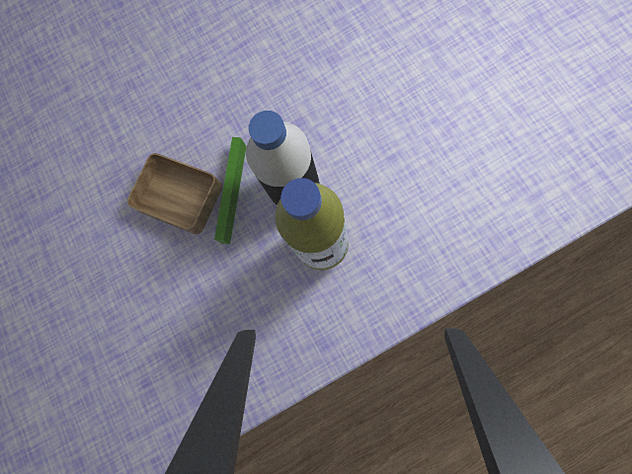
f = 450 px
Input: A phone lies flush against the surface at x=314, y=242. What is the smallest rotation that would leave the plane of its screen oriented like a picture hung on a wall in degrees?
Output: 25
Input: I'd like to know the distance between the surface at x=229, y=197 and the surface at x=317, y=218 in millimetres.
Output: 183
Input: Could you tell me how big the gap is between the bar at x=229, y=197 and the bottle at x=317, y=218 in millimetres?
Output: 77
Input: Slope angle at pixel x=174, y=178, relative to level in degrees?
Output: 0
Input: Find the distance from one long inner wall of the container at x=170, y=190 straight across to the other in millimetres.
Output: 67
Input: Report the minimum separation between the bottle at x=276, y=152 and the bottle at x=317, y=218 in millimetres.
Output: 13
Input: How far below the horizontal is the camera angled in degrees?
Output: 76
